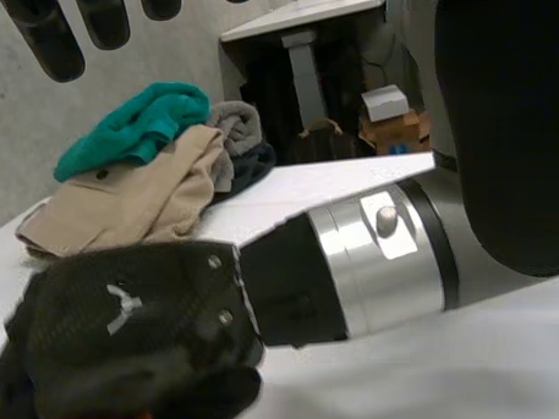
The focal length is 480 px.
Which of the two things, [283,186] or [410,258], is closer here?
[410,258]

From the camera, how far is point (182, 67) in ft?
4.76

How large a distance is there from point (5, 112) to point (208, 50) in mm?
904

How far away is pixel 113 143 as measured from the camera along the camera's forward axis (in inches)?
23.12

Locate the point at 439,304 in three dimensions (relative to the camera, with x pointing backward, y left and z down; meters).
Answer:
(-0.222, -0.072, 0.043)

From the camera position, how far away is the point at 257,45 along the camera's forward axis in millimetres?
1886

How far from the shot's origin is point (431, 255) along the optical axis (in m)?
0.21

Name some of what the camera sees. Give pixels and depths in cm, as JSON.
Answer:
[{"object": "grey leg", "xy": [307, 77], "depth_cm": 172.8}]

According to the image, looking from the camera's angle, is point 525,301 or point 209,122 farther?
point 209,122

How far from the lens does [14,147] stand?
834 mm

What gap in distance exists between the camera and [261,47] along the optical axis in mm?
1884

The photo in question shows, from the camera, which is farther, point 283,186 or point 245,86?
point 245,86

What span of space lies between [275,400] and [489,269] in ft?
0.58

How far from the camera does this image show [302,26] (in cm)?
173.0

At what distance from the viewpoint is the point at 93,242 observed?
549mm

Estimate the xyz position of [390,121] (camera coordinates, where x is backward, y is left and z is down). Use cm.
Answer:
(-169.3, -38.8, -31.0)

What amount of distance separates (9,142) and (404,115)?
127.0cm

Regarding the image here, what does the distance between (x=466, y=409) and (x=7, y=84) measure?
0.87m
